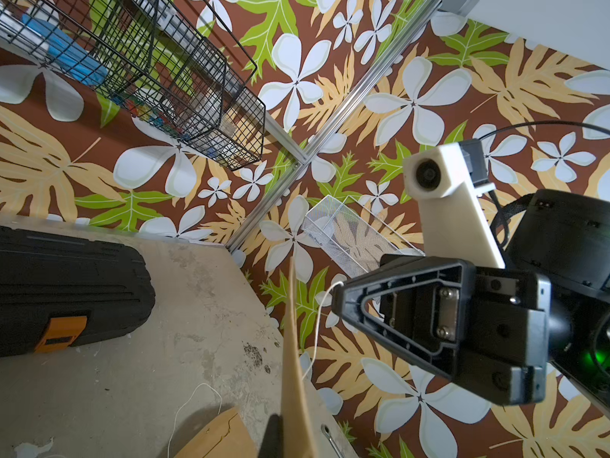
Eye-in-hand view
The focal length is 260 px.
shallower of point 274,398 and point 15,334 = point 15,334
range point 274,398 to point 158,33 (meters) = 0.623
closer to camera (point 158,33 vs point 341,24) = point 158,33
